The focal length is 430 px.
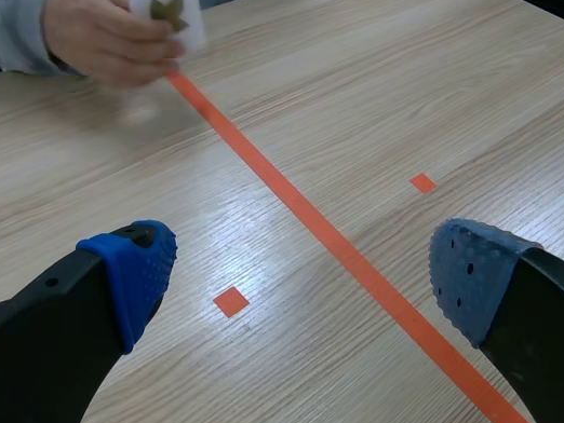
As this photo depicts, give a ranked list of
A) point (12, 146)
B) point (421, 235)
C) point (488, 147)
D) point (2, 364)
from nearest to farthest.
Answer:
1. point (2, 364)
2. point (421, 235)
3. point (12, 146)
4. point (488, 147)

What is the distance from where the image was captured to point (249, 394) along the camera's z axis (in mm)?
287

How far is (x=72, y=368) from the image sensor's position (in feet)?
0.267

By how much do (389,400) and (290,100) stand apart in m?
0.316

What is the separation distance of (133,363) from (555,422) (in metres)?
0.270

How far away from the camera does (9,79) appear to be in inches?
18.28

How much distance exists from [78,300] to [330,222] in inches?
12.02

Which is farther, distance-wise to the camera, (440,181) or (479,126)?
(479,126)

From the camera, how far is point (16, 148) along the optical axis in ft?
1.327

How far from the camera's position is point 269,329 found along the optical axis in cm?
31.5

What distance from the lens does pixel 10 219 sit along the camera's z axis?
0.356m

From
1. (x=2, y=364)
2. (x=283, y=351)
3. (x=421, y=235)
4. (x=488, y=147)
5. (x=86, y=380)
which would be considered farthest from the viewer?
(x=488, y=147)

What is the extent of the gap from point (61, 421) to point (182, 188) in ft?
1.046

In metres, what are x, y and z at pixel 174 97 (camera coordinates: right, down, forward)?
(-0.117, -0.124, 0.460)

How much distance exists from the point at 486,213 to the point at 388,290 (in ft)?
0.431

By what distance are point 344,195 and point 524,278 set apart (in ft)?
1.011

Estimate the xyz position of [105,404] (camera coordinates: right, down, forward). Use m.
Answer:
(-0.118, 0.129, 0.276)

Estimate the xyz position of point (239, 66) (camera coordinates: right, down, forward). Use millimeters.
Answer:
(-50, -170, 499)

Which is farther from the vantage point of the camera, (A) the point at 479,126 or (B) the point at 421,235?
(A) the point at 479,126

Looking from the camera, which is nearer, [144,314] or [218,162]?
[144,314]

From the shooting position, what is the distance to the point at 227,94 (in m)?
0.469

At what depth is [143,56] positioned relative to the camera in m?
0.379

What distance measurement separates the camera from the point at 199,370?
29.4 cm
